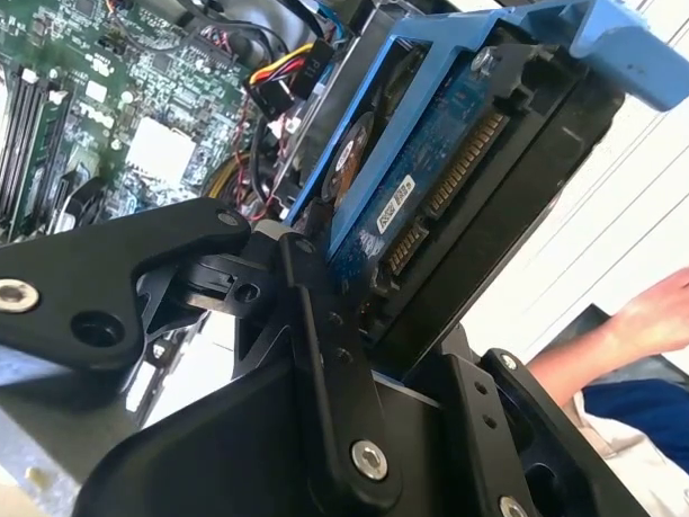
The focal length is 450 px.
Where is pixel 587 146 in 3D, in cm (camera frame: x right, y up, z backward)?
(4.8, 2.2, -8.8)

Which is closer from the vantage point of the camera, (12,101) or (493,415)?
(493,415)

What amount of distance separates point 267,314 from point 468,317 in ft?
1.321

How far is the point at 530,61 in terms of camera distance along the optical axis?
88mm

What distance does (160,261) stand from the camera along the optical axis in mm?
87

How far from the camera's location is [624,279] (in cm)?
57.8

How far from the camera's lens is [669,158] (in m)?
0.391

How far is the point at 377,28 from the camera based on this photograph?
0.681 ft

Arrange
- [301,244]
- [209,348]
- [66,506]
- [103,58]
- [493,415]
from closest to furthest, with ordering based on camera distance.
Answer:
[66,506] < [493,415] < [301,244] < [209,348] < [103,58]

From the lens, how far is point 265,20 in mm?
327

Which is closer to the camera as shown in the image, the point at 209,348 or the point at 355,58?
the point at 355,58

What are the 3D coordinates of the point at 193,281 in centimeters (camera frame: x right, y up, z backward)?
(-3.5, -0.5, -10.3)

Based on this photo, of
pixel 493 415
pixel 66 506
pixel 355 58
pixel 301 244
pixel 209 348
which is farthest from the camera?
pixel 209 348

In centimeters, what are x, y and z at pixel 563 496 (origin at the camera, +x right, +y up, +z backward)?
(4.5, -4.9, -9.2)

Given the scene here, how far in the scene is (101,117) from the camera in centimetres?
35.1

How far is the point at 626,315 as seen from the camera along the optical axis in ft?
1.903

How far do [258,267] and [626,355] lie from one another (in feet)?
2.070

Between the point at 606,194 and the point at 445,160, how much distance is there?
1.231ft

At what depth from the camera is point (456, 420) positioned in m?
0.088

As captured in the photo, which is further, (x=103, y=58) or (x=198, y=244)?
(x=103, y=58)

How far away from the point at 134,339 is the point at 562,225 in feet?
1.417

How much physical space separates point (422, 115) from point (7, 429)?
0.112 metres

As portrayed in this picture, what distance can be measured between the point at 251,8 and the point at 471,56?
26.9 cm
